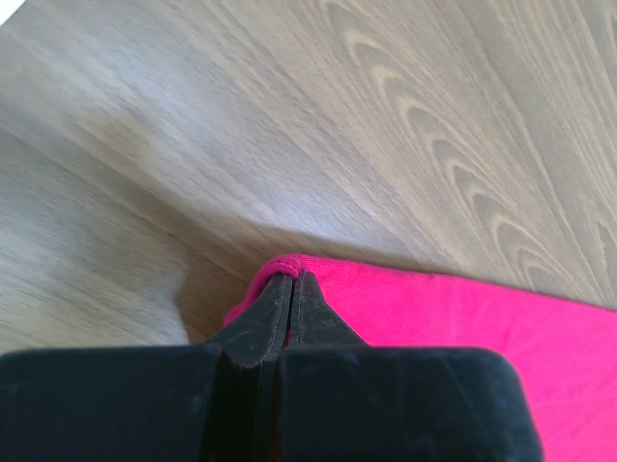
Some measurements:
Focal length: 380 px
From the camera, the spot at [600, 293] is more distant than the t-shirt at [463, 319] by 0.089 m.
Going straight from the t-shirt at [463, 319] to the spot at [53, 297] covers 0.231 m.
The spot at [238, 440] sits 0.054 m from the camera.
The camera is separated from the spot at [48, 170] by 0.137 m.
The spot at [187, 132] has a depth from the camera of 0.155 m.
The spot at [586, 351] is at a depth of 0.340 m.
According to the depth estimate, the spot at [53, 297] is 0.147 m from the camera.
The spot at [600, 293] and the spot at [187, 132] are 0.378 m apart.
